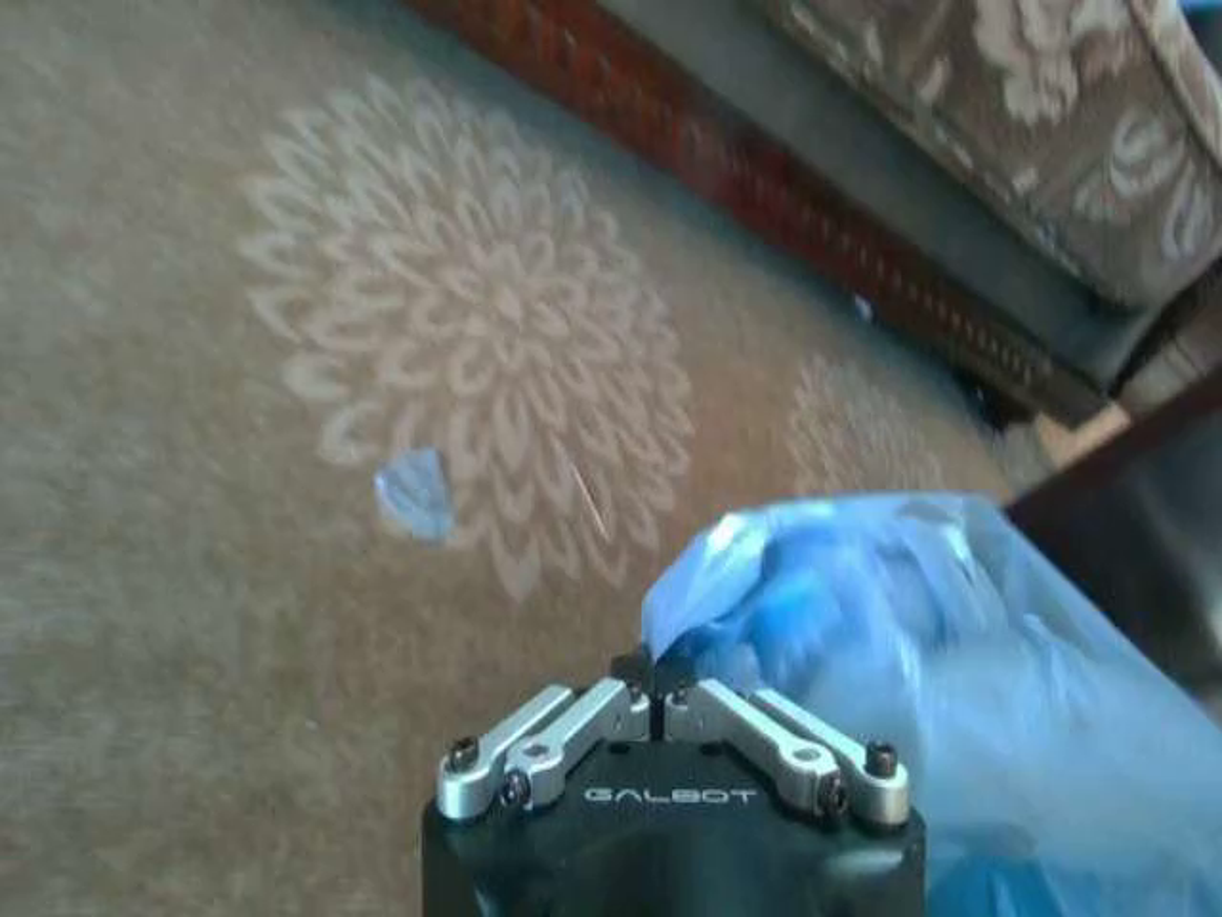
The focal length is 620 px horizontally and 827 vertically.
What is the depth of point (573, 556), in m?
0.52
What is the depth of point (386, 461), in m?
0.46
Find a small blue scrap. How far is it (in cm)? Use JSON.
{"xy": [413, 495], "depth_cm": 45.6}
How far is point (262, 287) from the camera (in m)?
0.45
